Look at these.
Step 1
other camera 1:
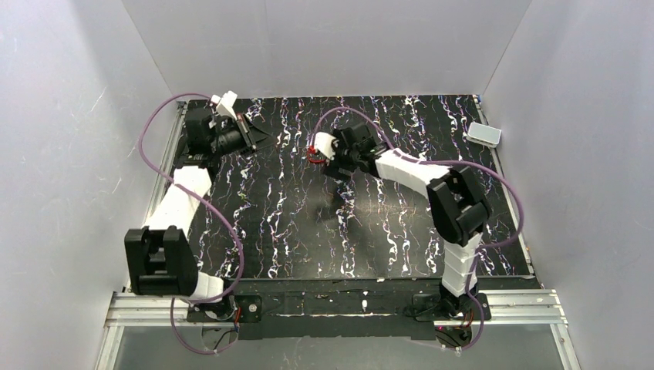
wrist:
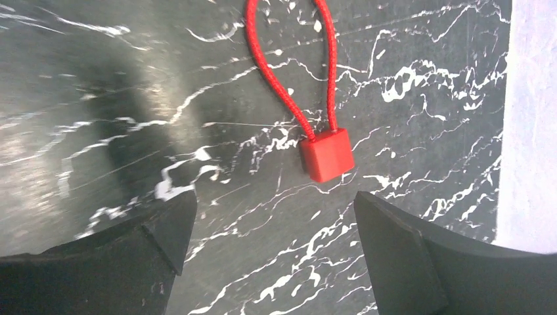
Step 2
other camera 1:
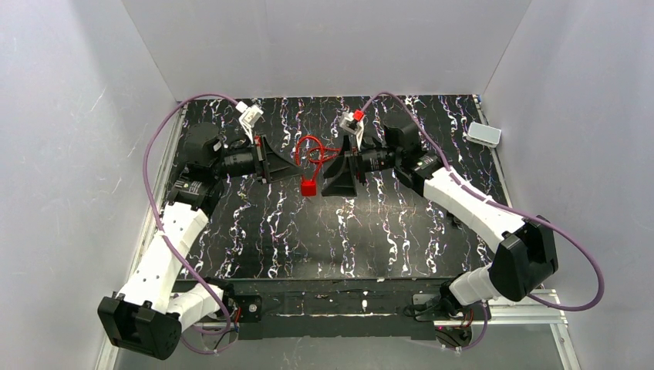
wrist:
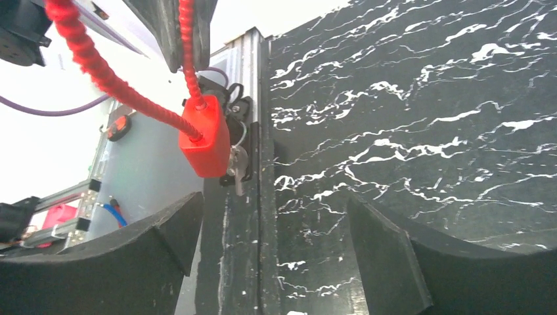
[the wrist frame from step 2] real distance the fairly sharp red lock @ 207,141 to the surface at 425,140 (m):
0.351
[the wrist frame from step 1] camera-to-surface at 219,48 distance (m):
0.168
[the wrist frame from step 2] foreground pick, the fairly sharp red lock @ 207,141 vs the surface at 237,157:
fairly sharp red lock @ 207,141
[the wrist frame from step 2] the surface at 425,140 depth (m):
0.392
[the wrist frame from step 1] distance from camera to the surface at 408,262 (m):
0.089
